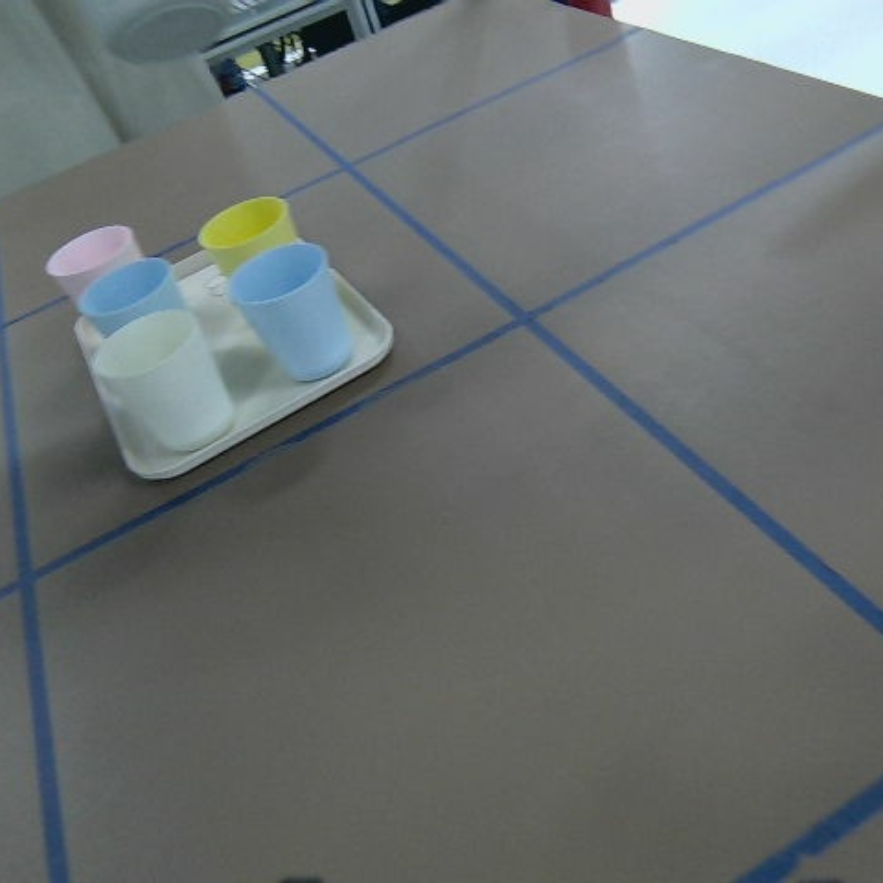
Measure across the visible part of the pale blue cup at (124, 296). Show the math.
True span ≈ 8.0 cm
Opposite edges: (81, 312), (175, 279)
Span in the image = sqrt((175 - 81)^2 + (312 - 279)^2) = 100 px
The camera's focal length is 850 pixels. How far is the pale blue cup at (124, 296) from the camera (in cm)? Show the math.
Depth = focal length * true span / span in the image = 850 * 8.0 / 100 = 68.0 cm
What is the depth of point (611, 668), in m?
0.426
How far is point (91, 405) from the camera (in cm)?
75.0
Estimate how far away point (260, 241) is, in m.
0.705
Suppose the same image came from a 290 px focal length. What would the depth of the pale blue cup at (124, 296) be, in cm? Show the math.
Depth = focal length * true span / span in the image = 290 * 8.0 / 100 = 23.2 cm
